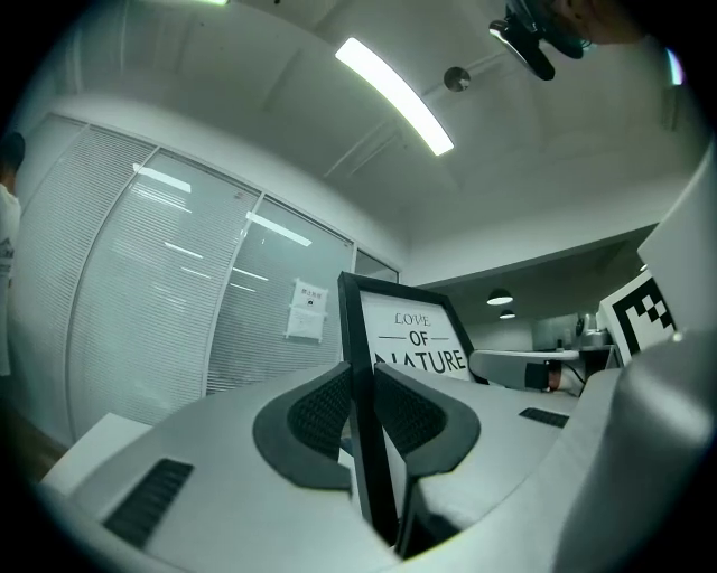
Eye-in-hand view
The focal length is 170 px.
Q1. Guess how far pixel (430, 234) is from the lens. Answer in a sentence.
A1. Looking through the camera, pixel (430, 234) is about 2.54 m away.

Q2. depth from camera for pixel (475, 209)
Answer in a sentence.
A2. Relative to the camera, pixel (475, 209) sits at a depth of 2.04 m.

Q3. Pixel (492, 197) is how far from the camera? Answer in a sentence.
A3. Pixel (492, 197) appears at a camera distance of 1.86 m.

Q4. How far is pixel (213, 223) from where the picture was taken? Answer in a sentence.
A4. Pixel (213, 223) lies at roughly 1.00 m from the camera.

